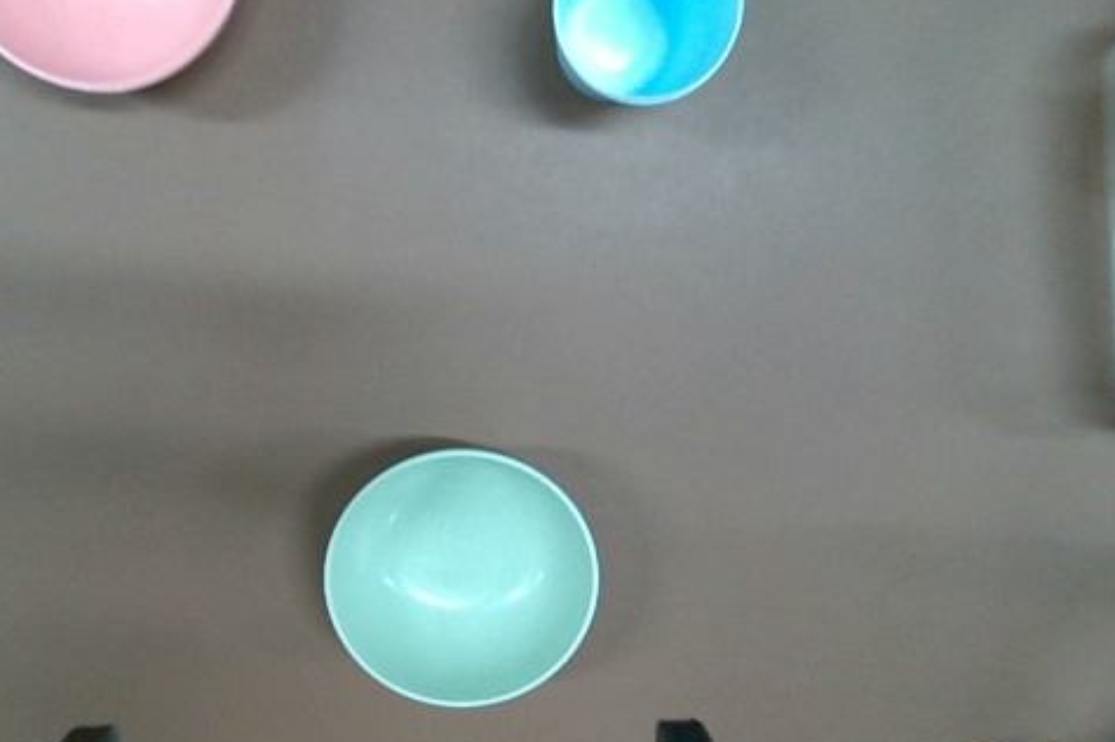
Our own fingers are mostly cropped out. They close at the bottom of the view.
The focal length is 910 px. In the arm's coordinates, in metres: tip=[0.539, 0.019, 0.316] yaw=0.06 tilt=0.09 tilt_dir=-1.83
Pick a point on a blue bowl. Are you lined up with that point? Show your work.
Blue bowl: pixel (646, 5)
Going straight down, the gripper lands at: (442, 392)
Error right in the image ~ 0.102 m
Error up in the image ~ 0.189 m
Image right, in the arm's axes = (cos(yaw), sin(yaw)) = (cos(0.06), sin(0.06)) = (0.998, 0.060)
Image up, in the arm's axes = (-sin(yaw), cos(yaw)) = (-0.060, 0.998)
Move = error right * image right + error up * image up = 0.102 * (0.998, 0.060) + 0.189 * (-0.060, 0.998) = (0.090, 0.195) m
New position = tip + move = (0.539, 0.019) + (0.090, 0.195) = (0.629, 0.214) m
Distance to move = sqrt(0.090**2 + 0.195**2) = 0.215 m
Lined up (within 0.02 m)? 0.215 >= 0.02, so no
